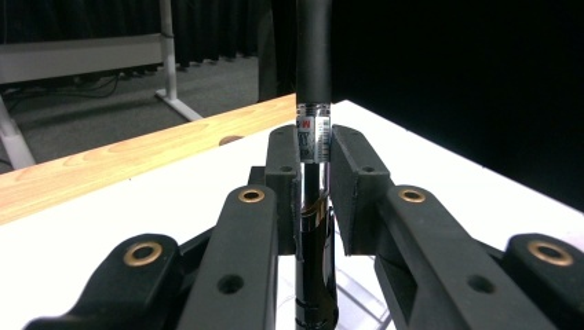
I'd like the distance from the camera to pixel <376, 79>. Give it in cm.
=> 90.1cm
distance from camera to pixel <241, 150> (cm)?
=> 37.9cm
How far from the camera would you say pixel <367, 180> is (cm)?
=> 7.9cm
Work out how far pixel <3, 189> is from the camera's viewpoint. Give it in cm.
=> 28.9cm
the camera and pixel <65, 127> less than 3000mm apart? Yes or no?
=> yes
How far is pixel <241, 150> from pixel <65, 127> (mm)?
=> 1465mm
